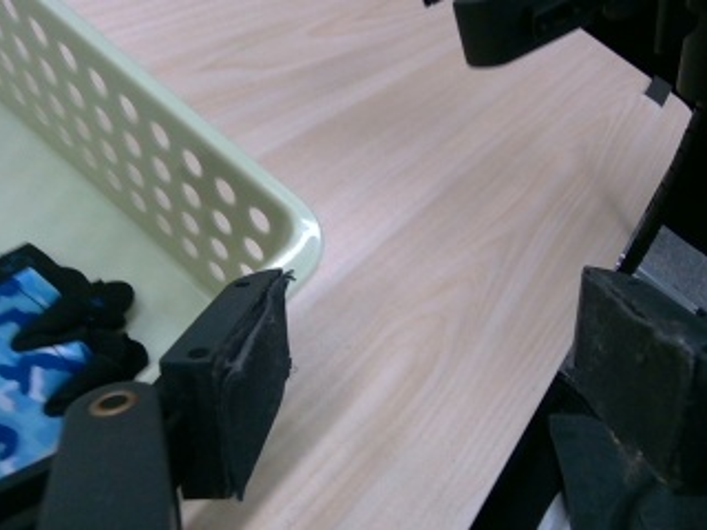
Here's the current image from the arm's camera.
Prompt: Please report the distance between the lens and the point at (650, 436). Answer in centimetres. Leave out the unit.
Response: 7.1

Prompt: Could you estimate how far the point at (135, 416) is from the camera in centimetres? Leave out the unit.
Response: 6.5

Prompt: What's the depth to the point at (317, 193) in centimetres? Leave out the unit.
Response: 26.1

